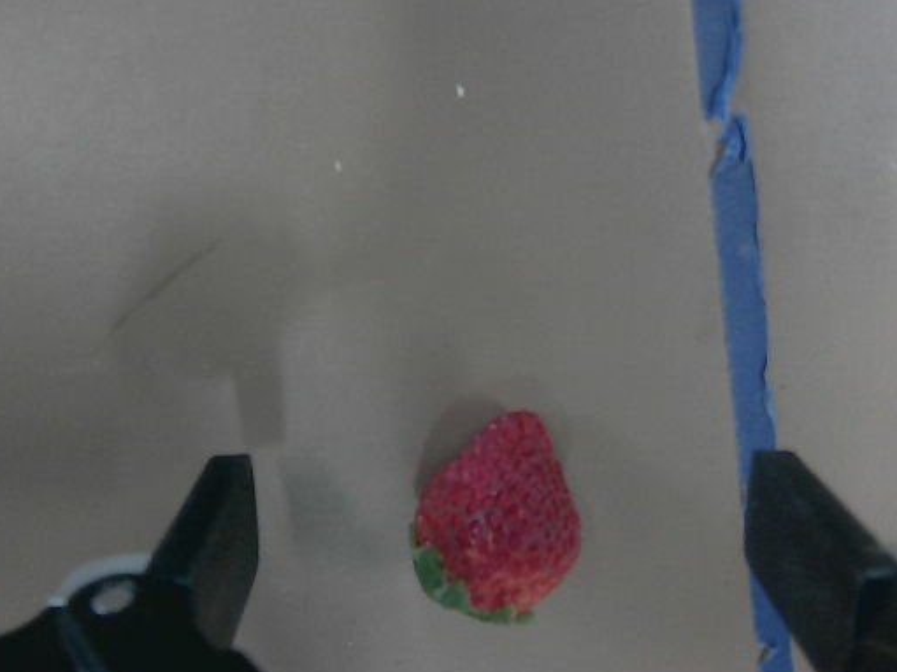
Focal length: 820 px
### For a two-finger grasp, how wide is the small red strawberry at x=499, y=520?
Probably around 36 mm.

